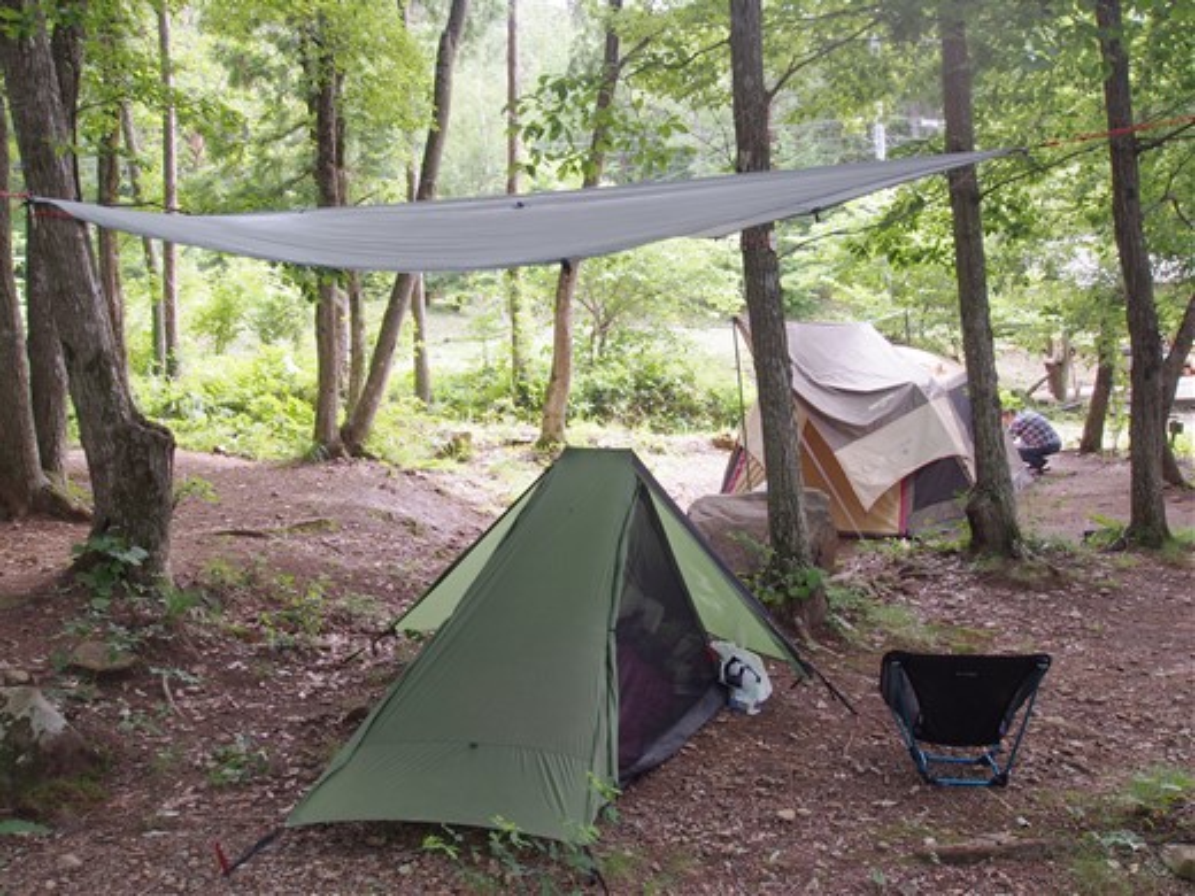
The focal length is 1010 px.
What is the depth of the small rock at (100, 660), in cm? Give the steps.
Endpoints: (72, 650), (133, 667)
Physical size ≈ 24.4 cm
Size in the image = √((133 - 72)² + (667 - 650)²) = 63 px
Depth = focal length × physical size / size in the image = 1010 × 24.4 / 63 = 391.2 cm
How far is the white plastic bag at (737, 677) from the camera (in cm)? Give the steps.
Endpoints: (723, 640), (752, 714)
Physical size ≈ 32.3 cm
Size in the image = √((752 - 723)² + (714 - 640)²) = 79 px
Depth = focal length × physical size / size in the image = 1010 × 32.3 / 79 = 412.9 cm
